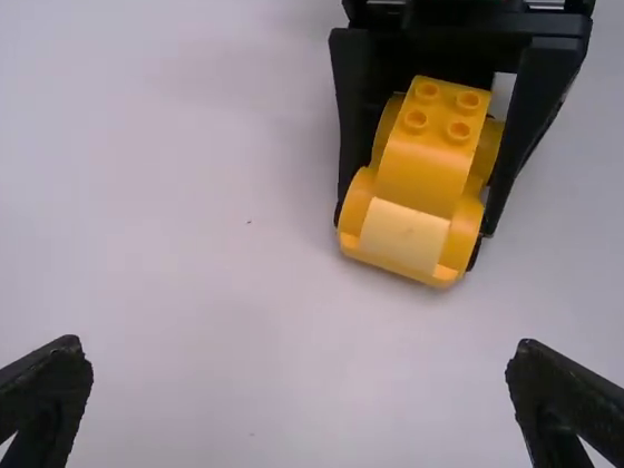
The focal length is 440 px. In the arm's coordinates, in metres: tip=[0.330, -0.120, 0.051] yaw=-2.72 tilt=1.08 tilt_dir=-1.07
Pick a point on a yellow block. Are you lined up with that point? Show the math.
Yellow block: at (412, 211)
Where the gripper would land if it went straight down: (331, 425)
Error right in the picture ≈ 0.039 m
Error up in the picture ≈ 0.071 m
Picture right, in the arm's axes = (cos(yaw), sin(yaw)) = (cos(-2.72), sin(-2.72)) = (-0.912, -0.409)
Picture up, in the arm's axes = (-sin(yaw), cos(yaw)) = (0.409, -0.912)
Move = error right * picture right + error up * picture up = 0.039 * (-0.912, -0.409) + 0.071 * (0.409, -0.912) = (-0.007, -0.081) m
Goal = tip + move = (0.330, -0.120) + (-0.007, -0.081) = (0.323, -0.201) m
Length of the move = sqrt((-0.007)^2 + (-0.081)^2) = 0.081 m
Lined up (within 0.02 m)? 0.081 >= 0.02, so no
